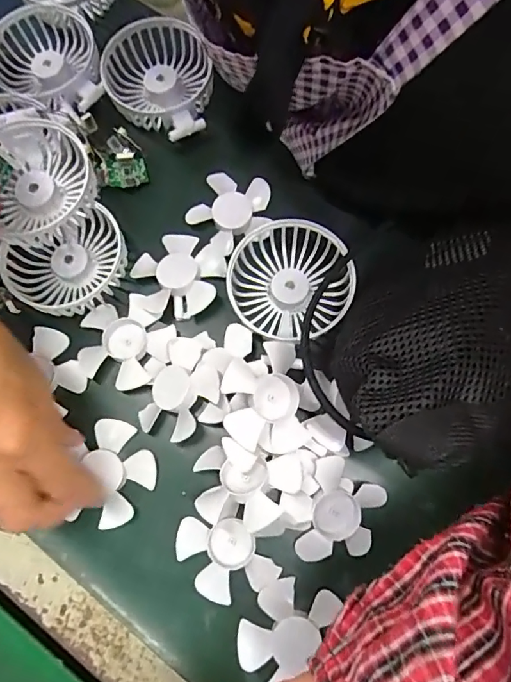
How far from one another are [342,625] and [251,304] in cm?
22.4

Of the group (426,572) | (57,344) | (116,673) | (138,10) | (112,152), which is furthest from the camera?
(138,10)

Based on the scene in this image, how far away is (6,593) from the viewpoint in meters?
0.324

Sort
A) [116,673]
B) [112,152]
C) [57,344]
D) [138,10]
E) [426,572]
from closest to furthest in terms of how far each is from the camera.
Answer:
1. [426,572]
2. [116,673]
3. [57,344]
4. [112,152]
5. [138,10]

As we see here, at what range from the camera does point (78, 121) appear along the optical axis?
37.7 centimetres

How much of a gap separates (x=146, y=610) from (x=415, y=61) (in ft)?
1.145

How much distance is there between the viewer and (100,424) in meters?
0.340

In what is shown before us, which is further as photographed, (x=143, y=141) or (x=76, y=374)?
(x=143, y=141)

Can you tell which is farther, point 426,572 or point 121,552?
point 121,552

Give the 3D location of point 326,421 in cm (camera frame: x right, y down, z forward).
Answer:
(4.8, 5.5, 32.8)

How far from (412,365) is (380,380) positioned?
1.8cm

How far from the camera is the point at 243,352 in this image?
346mm

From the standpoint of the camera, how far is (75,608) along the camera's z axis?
0.321 metres

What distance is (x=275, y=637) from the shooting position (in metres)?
0.304

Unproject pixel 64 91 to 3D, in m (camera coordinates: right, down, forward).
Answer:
(-0.153, -0.200, 0.386)

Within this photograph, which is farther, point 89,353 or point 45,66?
point 45,66

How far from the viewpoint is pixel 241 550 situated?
0.333 metres

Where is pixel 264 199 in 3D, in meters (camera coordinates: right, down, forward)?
(0.007, -0.111, 0.377)

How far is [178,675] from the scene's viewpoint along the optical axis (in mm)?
308

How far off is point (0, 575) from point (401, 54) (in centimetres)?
39.2

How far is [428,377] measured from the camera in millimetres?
234

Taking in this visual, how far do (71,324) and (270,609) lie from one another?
243 mm

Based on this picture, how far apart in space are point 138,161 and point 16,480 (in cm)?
26.0
